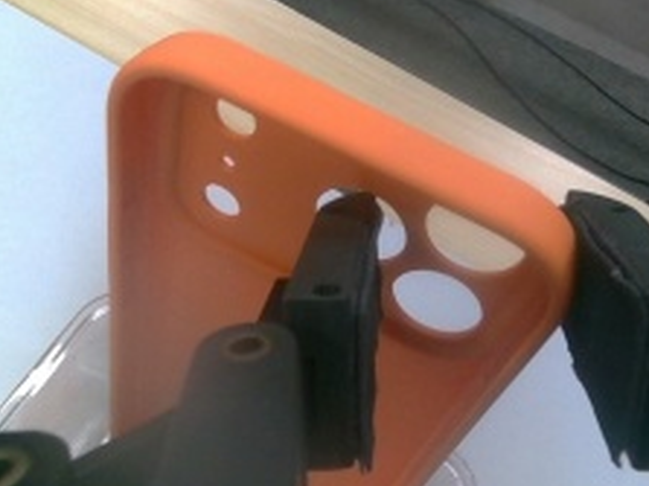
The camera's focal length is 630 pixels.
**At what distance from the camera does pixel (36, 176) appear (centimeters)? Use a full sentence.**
The camera depth at pixel (36, 176) is 25.1 cm.

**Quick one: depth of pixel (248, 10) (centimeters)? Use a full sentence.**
Looking through the camera, pixel (248, 10) is about 34.1 cm away.

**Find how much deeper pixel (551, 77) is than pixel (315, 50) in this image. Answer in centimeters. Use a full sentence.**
Relative to the camera, pixel (551, 77) is deeper than pixel (315, 50) by 105.0 cm.

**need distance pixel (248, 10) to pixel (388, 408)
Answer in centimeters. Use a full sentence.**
The actual distance between pixel (248, 10) and pixel (388, 408) is close to 27.5 cm.

